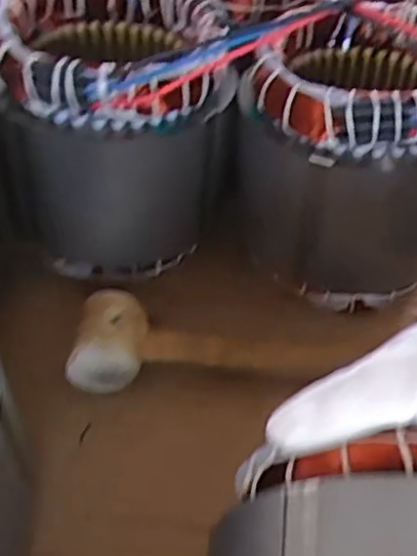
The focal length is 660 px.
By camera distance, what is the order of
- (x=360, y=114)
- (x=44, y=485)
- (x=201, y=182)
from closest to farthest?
(x=360, y=114) < (x=44, y=485) < (x=201, y=182)

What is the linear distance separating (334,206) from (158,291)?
14.2 cm

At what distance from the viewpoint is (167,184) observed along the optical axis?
0.410 m

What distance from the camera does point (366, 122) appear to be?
342 mm

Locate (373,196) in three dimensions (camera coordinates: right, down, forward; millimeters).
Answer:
(98, -49, 389)

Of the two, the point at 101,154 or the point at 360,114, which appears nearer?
the point at 360,114

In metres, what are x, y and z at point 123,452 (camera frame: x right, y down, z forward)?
(-0.049, 0.101, 0.386)

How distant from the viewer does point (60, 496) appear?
37.2 cm

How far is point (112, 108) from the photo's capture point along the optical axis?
1.187ft

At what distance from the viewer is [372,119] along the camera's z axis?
0.341m

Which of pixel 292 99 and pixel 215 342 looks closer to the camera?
pixel 292 99

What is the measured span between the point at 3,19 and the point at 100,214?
12.4 centimetres

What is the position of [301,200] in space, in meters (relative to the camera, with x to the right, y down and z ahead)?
(0.054, -0.045, 0.379)

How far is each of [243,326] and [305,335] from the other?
4.1 cm

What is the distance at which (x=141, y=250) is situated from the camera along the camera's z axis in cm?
44.5

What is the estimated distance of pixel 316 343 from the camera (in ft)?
1.360

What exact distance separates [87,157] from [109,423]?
0.156m

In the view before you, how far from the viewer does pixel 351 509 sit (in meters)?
0.211

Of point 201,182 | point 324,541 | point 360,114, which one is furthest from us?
point 201,182

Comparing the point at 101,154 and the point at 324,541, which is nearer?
the point at 324,541

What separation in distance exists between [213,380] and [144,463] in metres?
0.062

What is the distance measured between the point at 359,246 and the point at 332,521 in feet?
0.821

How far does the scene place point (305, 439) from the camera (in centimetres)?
23.7
